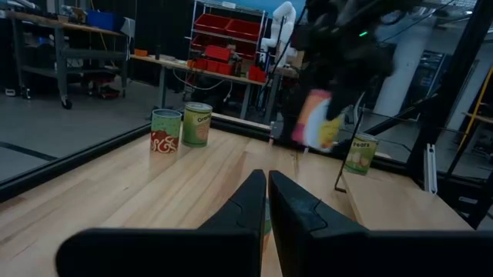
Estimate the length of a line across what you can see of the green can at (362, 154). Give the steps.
True size ~ 6.2 cm
Edge pixels: (349, 149), (372, 158)
Size in pixels = sqrt((372 - 349)**2 + (158 - 149)**2) = 25 px
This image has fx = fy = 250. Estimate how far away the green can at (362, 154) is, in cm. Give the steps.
Distance = focal length * true size / size in pixels = 250 * 6.2 / 25 = 62.0 cm
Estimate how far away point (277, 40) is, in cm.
267.9
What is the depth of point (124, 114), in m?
3.472
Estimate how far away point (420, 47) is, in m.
3.965
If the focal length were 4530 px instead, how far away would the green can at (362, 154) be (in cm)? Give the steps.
Distance = focal length * true size / size in pixels = 4530 * 6.2 / 25 = 1123.4 cm
